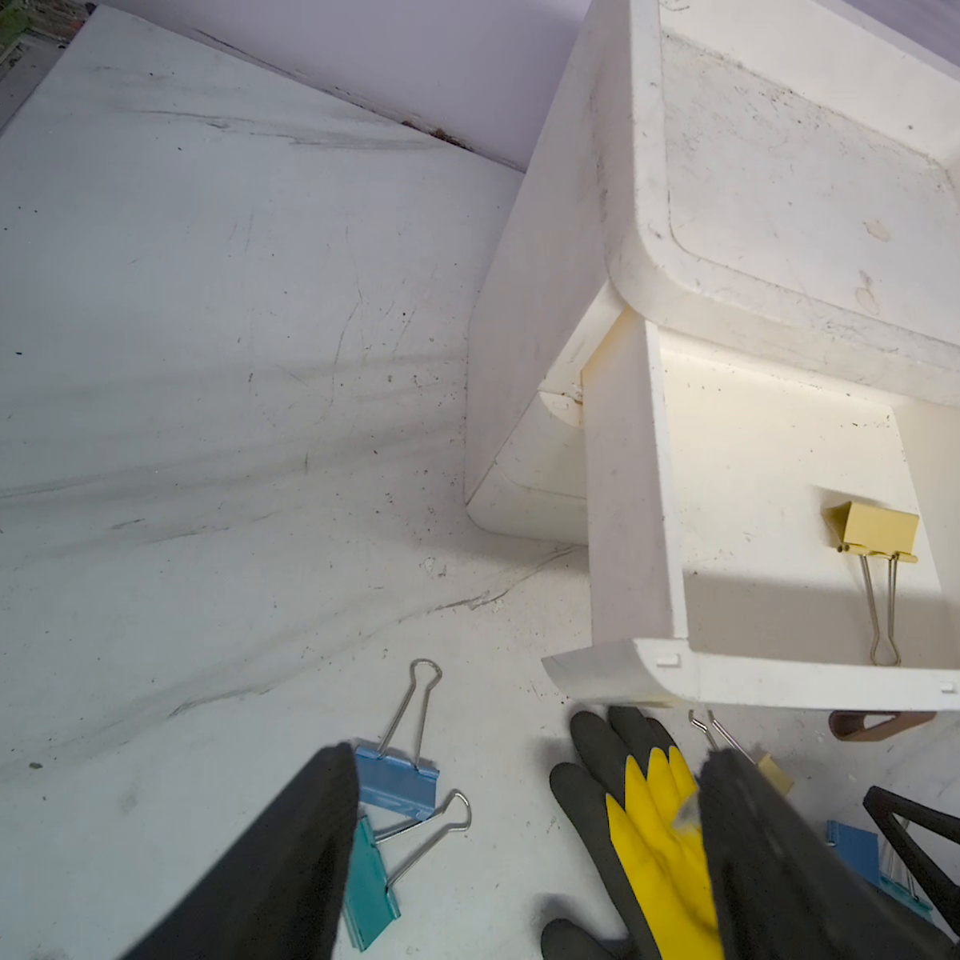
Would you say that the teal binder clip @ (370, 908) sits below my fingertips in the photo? Yes.
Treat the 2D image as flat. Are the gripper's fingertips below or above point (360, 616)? The gripper's fingertips appear below point (360, 616) in the 2D image.
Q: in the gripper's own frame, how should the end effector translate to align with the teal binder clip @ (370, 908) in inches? The offset is 3.5 in left and 9.1 in down.
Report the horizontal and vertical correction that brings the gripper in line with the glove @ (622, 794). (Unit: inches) Approximately 2.1 in right and 9.3 in down.
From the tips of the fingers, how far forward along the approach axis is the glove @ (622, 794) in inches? 6.1 in in the pointing direction.
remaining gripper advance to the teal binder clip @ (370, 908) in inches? About 3.7 in along the axis.
